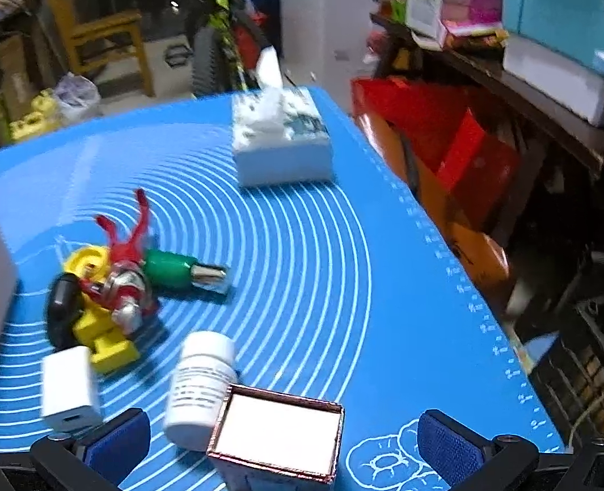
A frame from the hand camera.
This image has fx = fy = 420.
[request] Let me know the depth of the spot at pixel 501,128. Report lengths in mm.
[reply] 913 millimeters
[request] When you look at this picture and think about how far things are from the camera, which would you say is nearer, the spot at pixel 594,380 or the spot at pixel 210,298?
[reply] the spot at pixel 210,298
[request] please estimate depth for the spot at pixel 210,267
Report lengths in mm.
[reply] 297 millimeters
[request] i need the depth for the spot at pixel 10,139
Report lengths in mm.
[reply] 1251 millimeters
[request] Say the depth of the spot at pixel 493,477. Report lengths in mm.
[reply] 67 millimeters
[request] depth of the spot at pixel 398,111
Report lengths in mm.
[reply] 1049 millimeters
